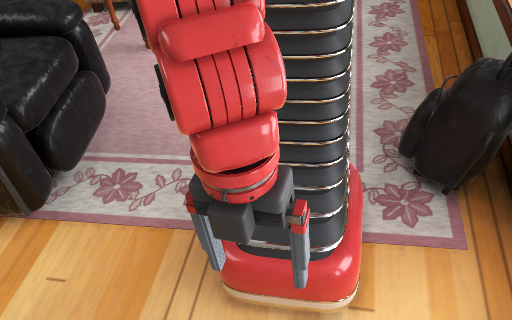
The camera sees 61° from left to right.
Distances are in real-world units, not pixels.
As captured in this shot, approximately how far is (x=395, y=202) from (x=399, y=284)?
13.57 inches

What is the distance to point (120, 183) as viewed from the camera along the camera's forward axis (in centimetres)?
188.8

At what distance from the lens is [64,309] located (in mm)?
1484

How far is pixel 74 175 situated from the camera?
1958 mm

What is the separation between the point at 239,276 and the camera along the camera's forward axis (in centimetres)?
129.7

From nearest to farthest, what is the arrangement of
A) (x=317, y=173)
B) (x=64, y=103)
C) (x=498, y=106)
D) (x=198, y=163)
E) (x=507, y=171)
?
(x=198, y=163) → (x=317, y=173) → (x=498, y=106) → (x=507, y=171) → (x=64, y=103)

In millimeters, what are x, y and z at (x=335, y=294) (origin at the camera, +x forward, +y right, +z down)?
(1267, 232, 393)

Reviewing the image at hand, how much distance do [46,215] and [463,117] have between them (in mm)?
1633

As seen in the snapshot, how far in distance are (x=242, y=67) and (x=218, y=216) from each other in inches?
4.96

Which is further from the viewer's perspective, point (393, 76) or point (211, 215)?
point (393, 76)

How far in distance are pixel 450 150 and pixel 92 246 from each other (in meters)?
1.357

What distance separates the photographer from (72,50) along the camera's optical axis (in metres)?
1.913

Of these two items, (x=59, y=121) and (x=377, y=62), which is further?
(x=377, y=62)

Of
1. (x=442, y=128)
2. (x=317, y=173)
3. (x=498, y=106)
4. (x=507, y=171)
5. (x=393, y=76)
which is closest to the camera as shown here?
(x=317, y=173)

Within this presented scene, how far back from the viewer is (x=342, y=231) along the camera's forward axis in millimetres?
1260

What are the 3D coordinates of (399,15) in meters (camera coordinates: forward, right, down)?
(2.680, 0.887, -0.893)

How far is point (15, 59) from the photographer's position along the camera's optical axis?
5.757 ft

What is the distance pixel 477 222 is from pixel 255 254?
33.13 inches

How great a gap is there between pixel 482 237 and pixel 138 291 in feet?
3.960

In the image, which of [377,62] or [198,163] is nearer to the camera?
[198,163]

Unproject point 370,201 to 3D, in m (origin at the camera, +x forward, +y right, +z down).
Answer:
(1.665, 0.440, 0.159)

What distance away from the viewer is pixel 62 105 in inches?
70.33

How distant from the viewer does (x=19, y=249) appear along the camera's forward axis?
1694mm
